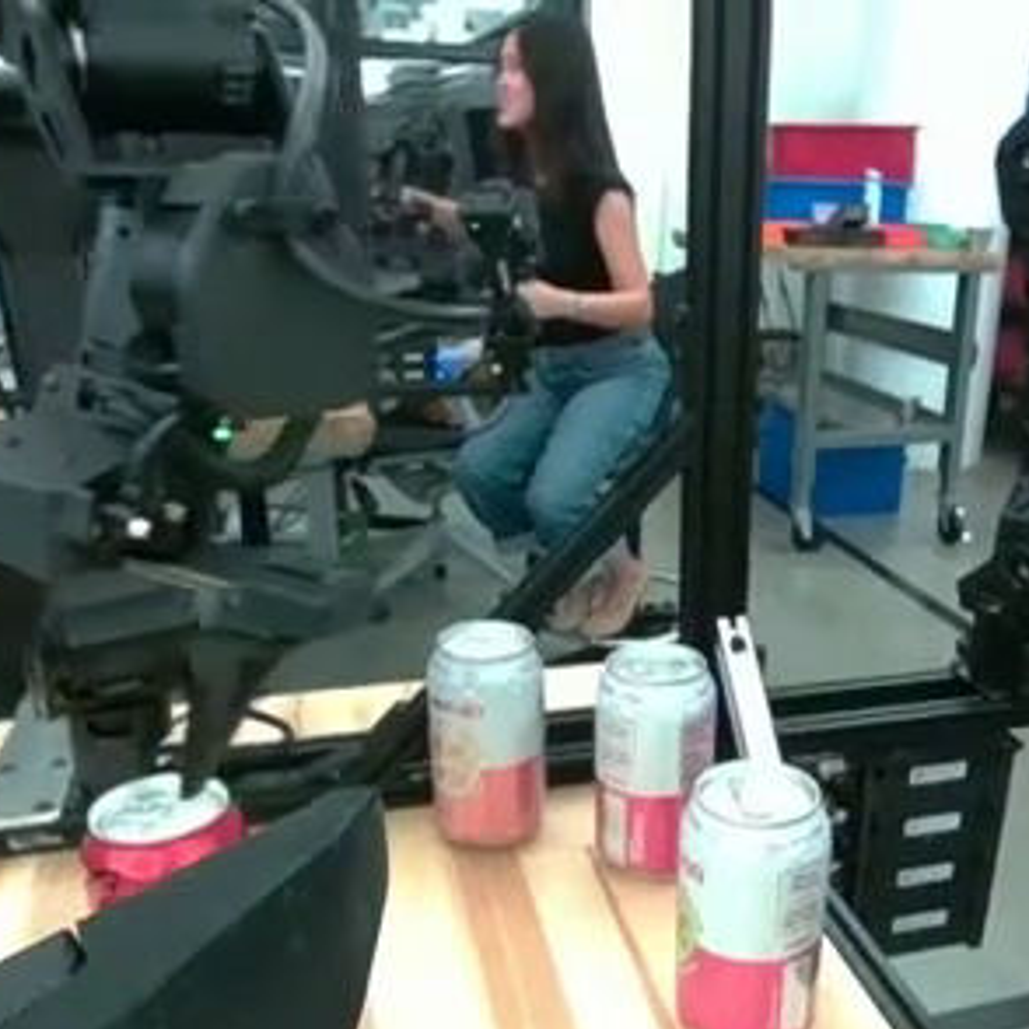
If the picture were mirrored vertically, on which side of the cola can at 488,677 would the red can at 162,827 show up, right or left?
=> left
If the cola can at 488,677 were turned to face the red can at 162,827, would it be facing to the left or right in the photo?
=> left
